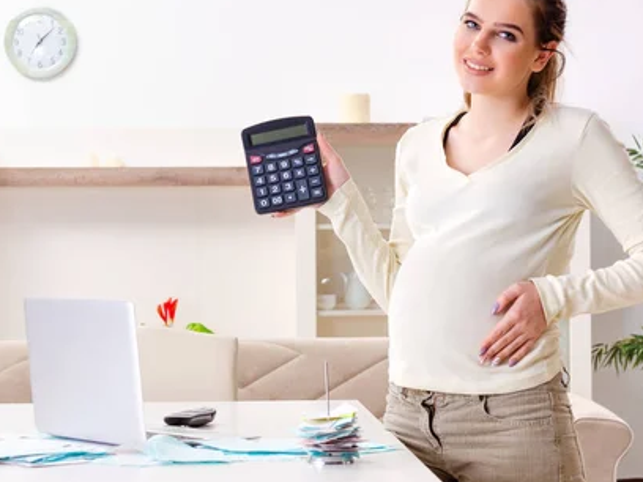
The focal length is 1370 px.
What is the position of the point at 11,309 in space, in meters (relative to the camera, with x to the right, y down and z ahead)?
(-1.15, 0.26, 5.11)

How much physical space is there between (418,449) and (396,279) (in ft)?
0.79

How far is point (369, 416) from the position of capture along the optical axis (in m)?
2.35

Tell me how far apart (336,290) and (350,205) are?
2924 mm

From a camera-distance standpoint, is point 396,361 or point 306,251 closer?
point 396,361

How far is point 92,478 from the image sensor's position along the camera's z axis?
171cm

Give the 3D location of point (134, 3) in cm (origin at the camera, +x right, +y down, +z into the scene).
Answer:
(-71, -90, 517)

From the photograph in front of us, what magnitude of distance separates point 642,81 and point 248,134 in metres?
3.50

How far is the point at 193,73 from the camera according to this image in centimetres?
518

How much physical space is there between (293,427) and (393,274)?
0.34 m

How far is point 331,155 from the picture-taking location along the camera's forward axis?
6.58 ft

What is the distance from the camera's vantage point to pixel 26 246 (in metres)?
5.15

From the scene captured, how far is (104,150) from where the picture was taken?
5.16 m

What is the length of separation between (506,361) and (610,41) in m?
3.67

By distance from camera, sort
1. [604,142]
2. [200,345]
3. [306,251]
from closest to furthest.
[604,142], [200,345], [306,251]

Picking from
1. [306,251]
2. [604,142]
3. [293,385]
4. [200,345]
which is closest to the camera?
[604,142]

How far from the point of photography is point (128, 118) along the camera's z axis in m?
5.19

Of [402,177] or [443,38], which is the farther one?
[443,38]

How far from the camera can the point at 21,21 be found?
514 centimetres

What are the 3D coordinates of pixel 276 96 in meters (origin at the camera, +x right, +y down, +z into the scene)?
(-0.17, -0.55, 5.19)

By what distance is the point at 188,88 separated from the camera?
5.18 meters

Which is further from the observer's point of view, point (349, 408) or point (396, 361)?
point (349, 408)

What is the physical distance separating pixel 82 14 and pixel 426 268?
358 cm
